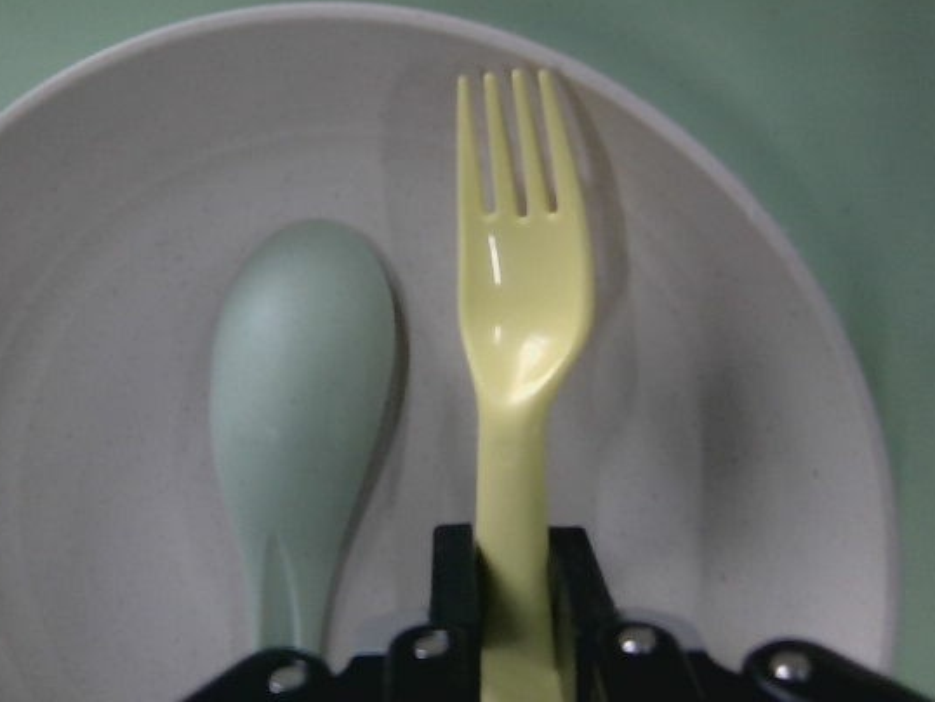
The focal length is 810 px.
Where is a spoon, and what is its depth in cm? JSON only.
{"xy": [305, 372], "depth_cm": 14.7}
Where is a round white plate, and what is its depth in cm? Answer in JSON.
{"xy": [65, 304], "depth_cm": 16.0}
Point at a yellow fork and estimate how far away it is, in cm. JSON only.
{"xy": [520, 304], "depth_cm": 15.0}
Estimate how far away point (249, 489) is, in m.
0.149
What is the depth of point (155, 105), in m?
0.145
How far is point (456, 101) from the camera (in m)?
0.148
